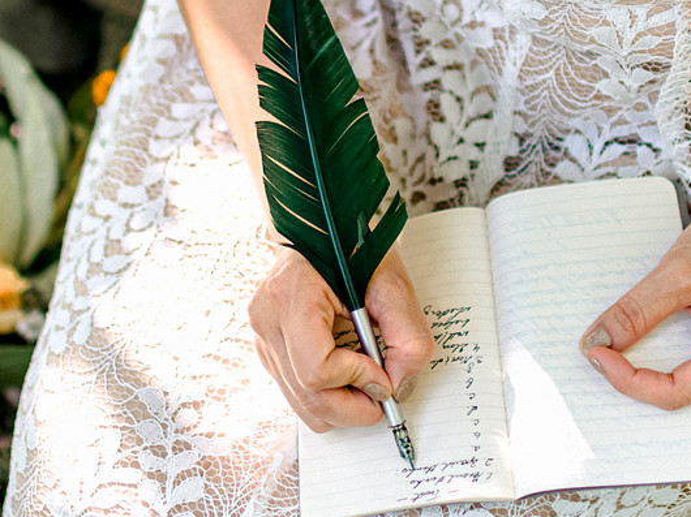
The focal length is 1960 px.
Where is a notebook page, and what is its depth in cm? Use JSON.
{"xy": [552, 319], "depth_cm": 84.3}
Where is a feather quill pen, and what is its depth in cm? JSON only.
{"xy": [325, 163], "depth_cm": 81.3}
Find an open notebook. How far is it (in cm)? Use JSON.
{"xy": [524, 361], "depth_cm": 83.5}
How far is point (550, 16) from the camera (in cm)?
84.3
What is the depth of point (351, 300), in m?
0.812
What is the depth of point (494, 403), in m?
0.827
